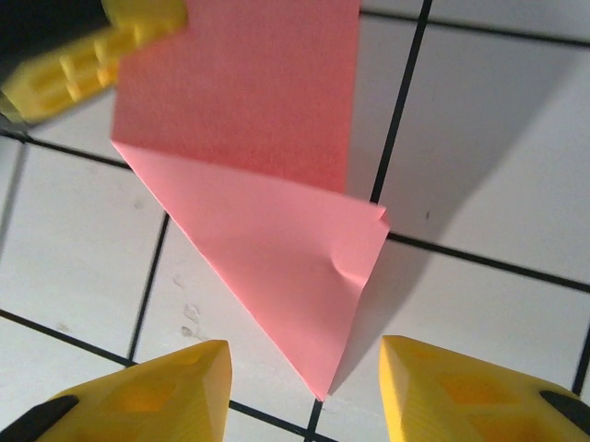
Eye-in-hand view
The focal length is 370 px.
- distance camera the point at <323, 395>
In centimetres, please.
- 16.7 cm
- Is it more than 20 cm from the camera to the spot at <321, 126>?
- nope
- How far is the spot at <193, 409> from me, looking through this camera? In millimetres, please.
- 66 mm
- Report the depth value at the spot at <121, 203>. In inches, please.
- 7.7 in
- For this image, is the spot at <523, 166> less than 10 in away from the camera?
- yep
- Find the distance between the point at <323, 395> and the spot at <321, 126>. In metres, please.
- 0.124 m
